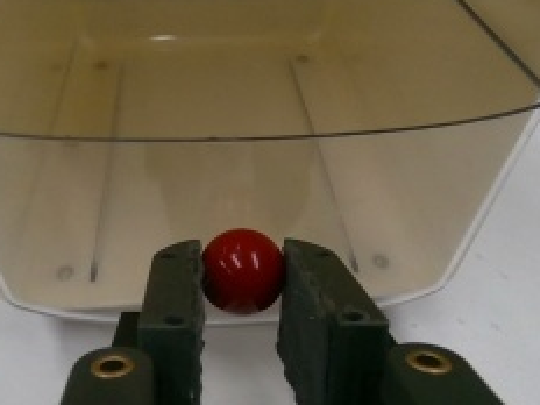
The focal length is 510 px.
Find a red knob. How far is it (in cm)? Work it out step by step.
Location: (243, 271)
Endpoints: (244, 229), (244, 313)
Apparent span = 313 - 229 = 84 px
True span ≈ 1.7 cm
Distance from the camera = focal length · true span / apparent span = 510 · 1.7 / 84 = 10.3 cm
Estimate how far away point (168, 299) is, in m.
0.08
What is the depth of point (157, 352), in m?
0.07
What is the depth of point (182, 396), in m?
0.07
